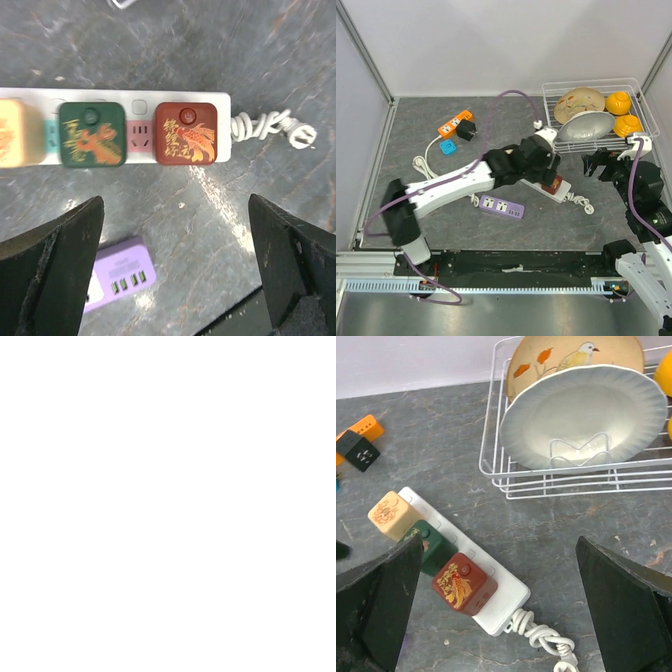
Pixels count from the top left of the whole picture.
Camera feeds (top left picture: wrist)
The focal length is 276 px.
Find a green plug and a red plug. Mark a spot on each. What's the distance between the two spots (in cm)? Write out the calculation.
Green plug: pixel (92, 133), depth ≈ 23.2 cm
Red plug: pixel (186, 133), depth ≈ 24.4 cm
Offset in the image plane ≈ 8.0 cm
Depth offset = 24.4 - 23.2 = 1.2 cm
Total distance = √(offset in the image plane² + depth offset²) = √(8.0² + 1.2²) = 8.1 cm
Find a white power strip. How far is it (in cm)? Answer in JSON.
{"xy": [175, 96], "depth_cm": 30.0}
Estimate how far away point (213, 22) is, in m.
0.33
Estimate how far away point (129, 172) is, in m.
0.33
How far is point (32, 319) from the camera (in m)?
0.08
